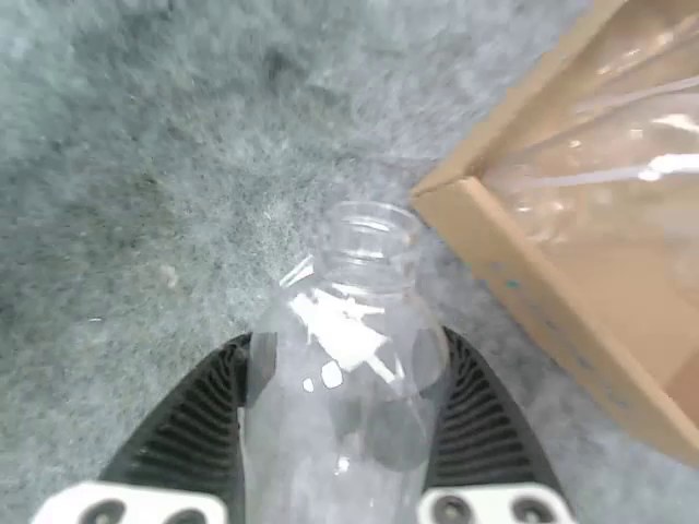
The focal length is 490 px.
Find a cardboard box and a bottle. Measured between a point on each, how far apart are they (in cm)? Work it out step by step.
Cardboard box: at (591, 313), depth ≈ 15.8 cm
Bottle: at (335, 414), depth ≈ 11.0 cm
Difference in the image plane ≈ 8.1 cm
Depth difference = 15.8 - 11.0 = 4.8 cm
Distance = √(difference in the image plane² + depth difference²) = √(8.1² + 4.8²) = 9.4 cm
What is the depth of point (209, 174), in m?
0.182
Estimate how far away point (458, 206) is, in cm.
16.3
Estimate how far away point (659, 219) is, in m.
0.222
